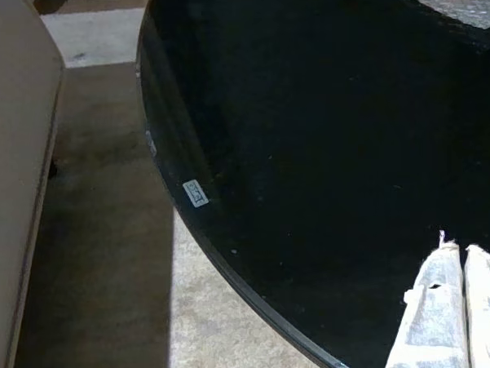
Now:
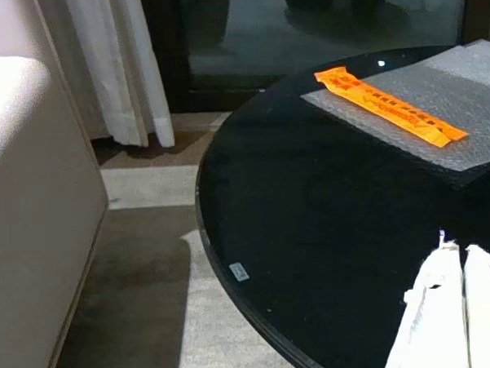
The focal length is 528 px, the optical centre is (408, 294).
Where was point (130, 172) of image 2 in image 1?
[93, 17]
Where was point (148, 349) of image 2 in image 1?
[138, 238]
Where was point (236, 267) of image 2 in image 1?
[192, 186]
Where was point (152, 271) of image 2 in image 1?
[133, 145]
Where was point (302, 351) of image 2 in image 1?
[277, 311]
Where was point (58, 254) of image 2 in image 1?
[4, 143]
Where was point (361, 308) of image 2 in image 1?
[353, 244]
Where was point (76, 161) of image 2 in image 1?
[9, 10]
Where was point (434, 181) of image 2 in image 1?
[450, 43]
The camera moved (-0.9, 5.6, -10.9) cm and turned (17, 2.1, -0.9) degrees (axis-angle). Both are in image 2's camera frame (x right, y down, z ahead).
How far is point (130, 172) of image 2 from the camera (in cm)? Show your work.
In image 1: (93, 17)
Lens distortion: small
Corrected for the turn = (93, 17) rotated by (-17, -2.1, 0.9) degrees = (103, 186)
Shift in x = 103 - 130 = -27 px
Pixels from centre = 103 - 408 = -305 px
Depth = (focal length · move right - pixels from centre · move ahead) / shift = (528 · (-0.9) - (-305) · (-10.9)) / (-27) = (-475.2 - 3324.5) / (-27) = -3799.7 / (-27) = 140.7 cm
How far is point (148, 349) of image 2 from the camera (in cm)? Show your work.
In image 1: (138, 238)
Lens distortion: small
Corrected for the turn = (138, 238) rotated by (-17, -2.1, 0.9) degrees = (109, 392)
Shift in y = 392 - 349 = 43 px
Pixels from centre = 392 - 294 = 98 px
Depth = (focal length · move down - pixels from centre · move ahead) / shift = (528 · 5.6 - 98 · (-10.9)) / 43 = (2956.8 - (-1068.2)) / 43 = 4025 / 43 = 93.6 cm
